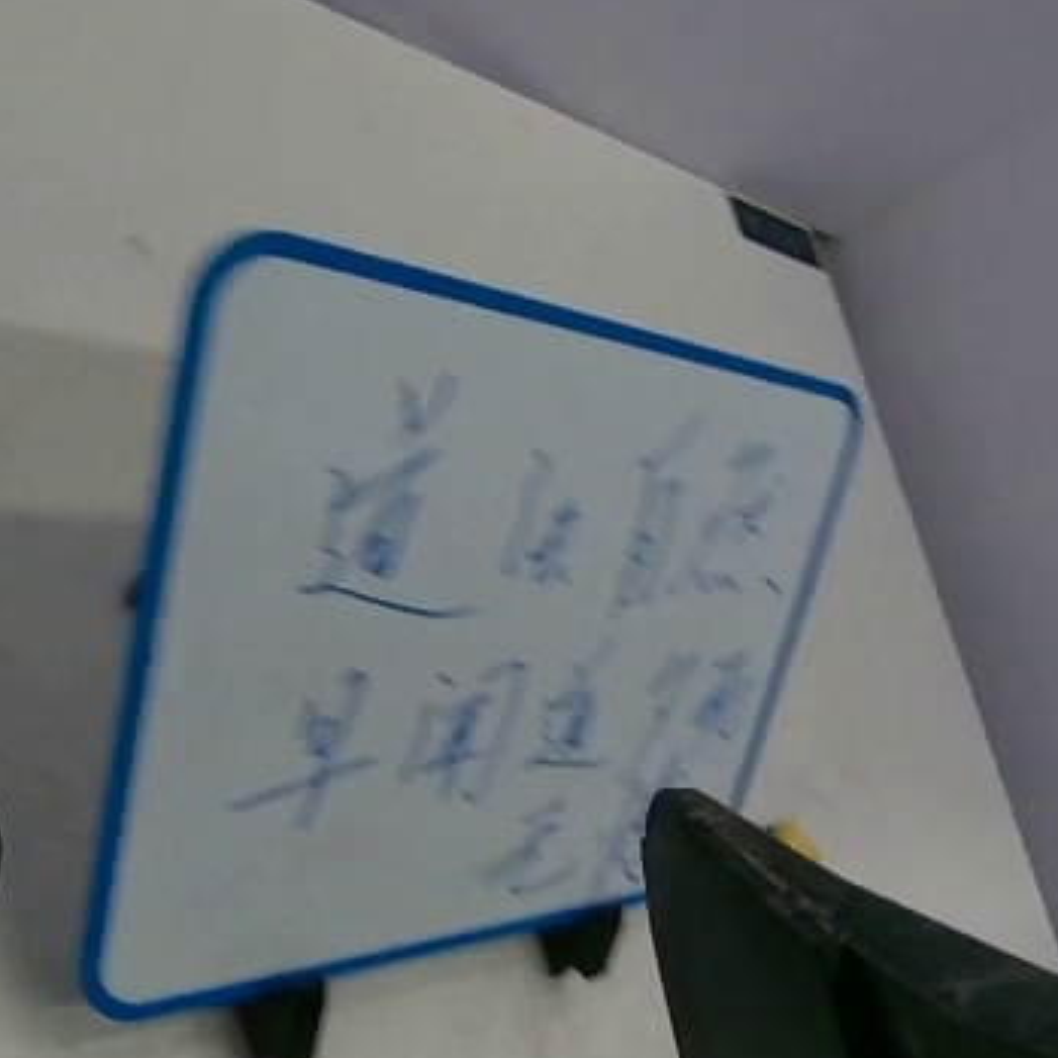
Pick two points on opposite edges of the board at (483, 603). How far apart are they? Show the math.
True size ≈ 21.3 cm
Opposite edges: (426, 949), (534, 300)
Size in the image = √((534 - 426)² + (949 - 300)²) = 658 px
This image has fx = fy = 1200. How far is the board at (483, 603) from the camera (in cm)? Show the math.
Distance = focal length × true size / size in the image = 1200 × 21.3 / 658 = 38.8 cm
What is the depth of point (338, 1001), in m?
0.405
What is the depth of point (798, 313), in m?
0.828
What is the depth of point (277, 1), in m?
0.570
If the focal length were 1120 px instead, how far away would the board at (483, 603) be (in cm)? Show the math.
Distance = focal length × true size / size in the image = 1120 × 21.3 / 658 = 36.3 cm
